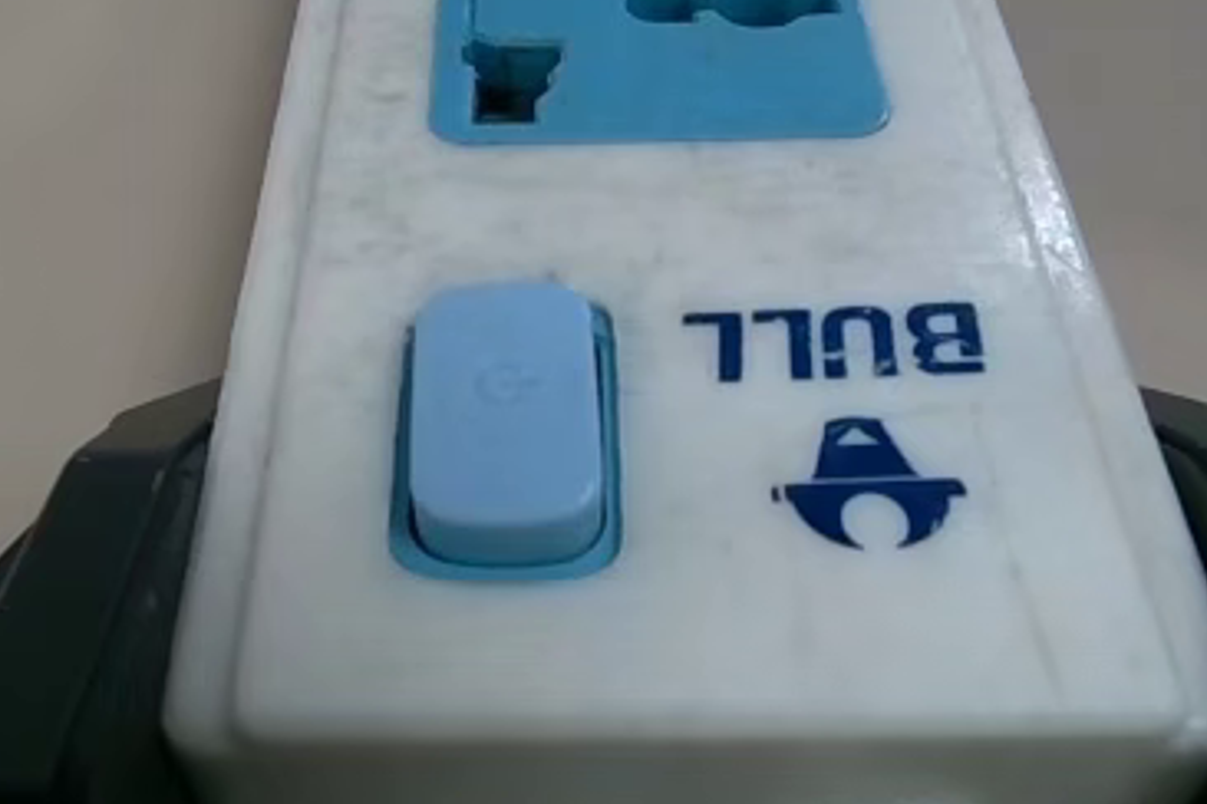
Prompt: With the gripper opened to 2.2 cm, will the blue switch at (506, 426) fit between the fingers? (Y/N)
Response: Y

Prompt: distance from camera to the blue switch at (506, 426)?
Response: Around 0.071 m.

